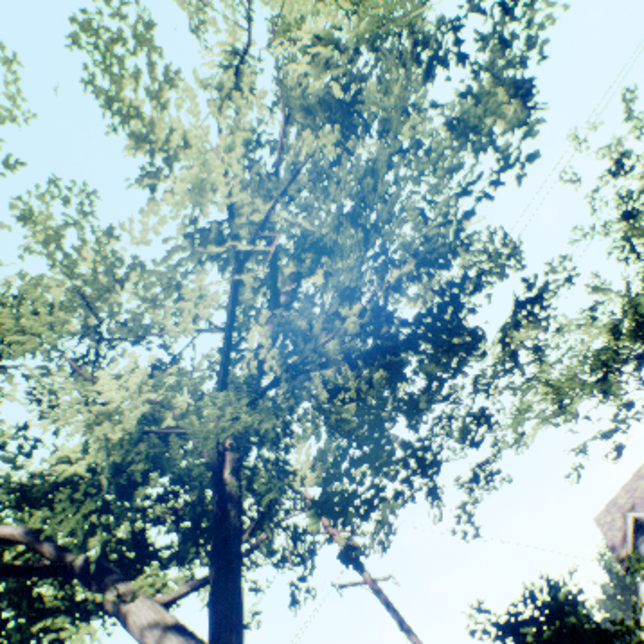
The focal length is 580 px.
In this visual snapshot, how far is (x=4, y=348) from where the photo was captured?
17.6 feet

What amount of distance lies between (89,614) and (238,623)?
3.93m

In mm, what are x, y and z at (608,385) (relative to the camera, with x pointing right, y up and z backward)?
(15798, -3565, -30533)

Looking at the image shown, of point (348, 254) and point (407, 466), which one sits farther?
point (407, 466)

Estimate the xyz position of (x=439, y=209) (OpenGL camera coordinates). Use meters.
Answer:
(1.05, 0.97, -5.18)

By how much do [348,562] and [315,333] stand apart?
1769 millimetres

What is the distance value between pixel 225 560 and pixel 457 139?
416 centimetres

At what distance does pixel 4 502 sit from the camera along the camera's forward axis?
7882 millimetres

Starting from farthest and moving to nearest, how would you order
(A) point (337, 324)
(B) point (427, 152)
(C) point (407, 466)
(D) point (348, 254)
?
(C) point (407, 466), (B) point (427, 152), (D) point (348, 254), (A) point (337, 324)

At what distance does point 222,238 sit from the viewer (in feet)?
15.3

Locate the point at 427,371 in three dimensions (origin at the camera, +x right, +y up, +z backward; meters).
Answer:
(1.00, -0.48, -5.37)

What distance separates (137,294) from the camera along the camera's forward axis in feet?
22.5

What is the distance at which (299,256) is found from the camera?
815 cm

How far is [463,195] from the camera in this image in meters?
5.07

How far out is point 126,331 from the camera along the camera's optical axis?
4.93 m

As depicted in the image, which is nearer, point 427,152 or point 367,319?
point 367,319

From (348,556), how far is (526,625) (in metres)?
8.28

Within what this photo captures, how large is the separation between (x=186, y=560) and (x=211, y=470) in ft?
2.91

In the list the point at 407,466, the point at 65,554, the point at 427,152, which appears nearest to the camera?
the point at 427,152

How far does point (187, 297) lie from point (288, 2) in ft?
7.73

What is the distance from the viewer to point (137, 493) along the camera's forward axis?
524 centimetres

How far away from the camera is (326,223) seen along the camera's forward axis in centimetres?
457

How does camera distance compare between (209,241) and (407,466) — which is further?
(407,466)
